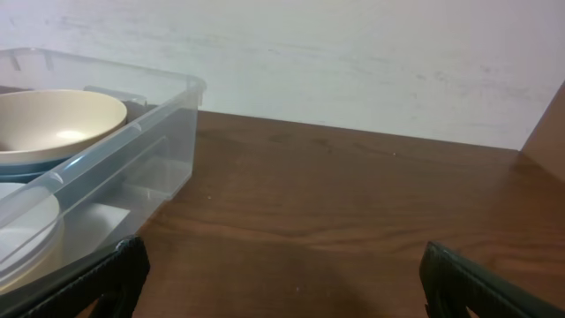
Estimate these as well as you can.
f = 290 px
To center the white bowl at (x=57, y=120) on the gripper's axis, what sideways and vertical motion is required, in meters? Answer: 0.300 m left / 0.041 m down
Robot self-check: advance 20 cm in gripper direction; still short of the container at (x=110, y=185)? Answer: nope
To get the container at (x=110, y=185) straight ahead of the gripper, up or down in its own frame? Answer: down
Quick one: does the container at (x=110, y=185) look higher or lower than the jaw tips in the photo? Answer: higher
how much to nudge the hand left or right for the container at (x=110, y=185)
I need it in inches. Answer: 5.6 in left
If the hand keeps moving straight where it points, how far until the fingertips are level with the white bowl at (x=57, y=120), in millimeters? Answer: 293 mm
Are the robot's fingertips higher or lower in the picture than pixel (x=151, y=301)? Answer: higher
